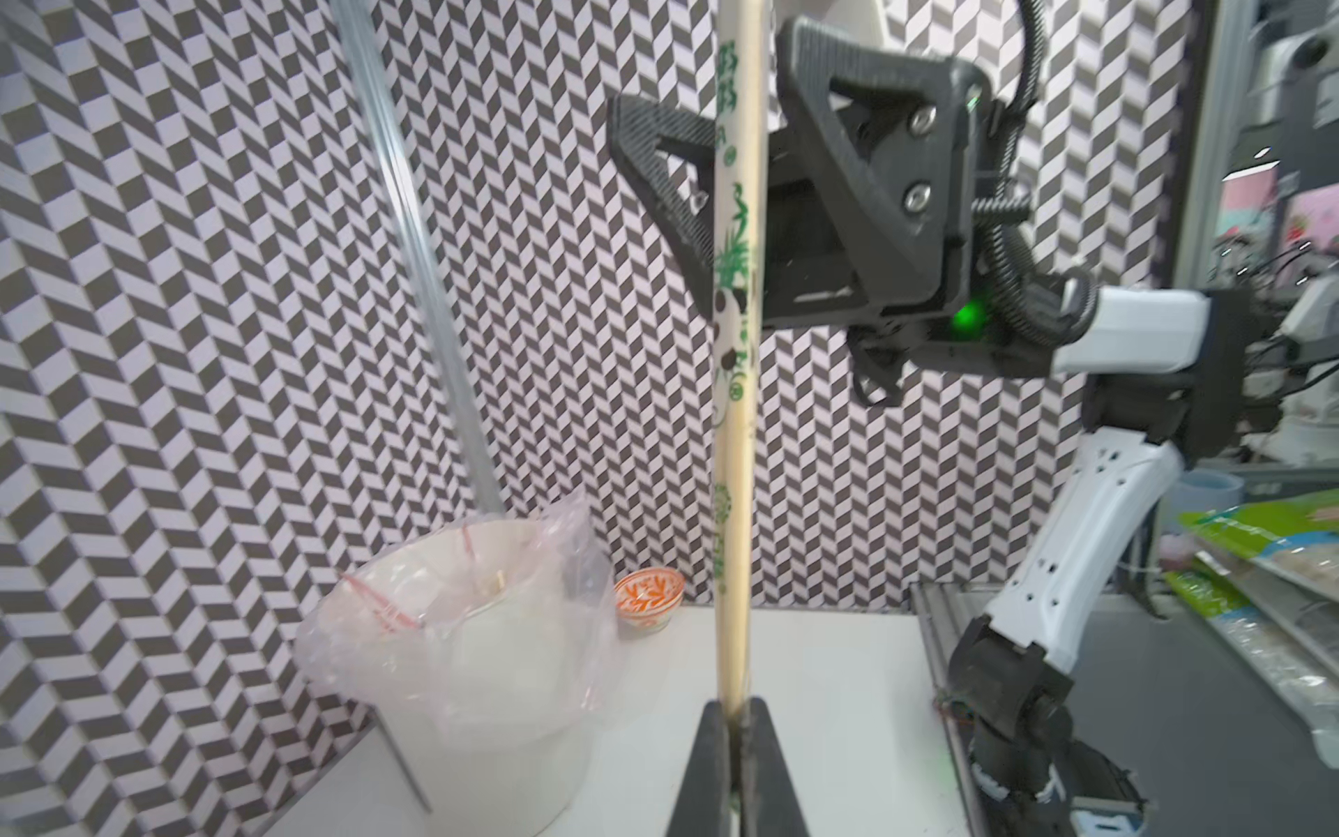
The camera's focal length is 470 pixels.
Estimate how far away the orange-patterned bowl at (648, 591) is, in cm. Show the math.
Real size ≈ 9.2 cm
Edges: (649, 568), (649, 631)
Size in the image = 631 - 568 = 63 px
Depth = focal length · real size / size in the image = 470 · 9.2 / 63 = 68.6 cm
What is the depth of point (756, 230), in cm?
7.3
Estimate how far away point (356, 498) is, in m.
0.618
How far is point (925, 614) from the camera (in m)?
0.659
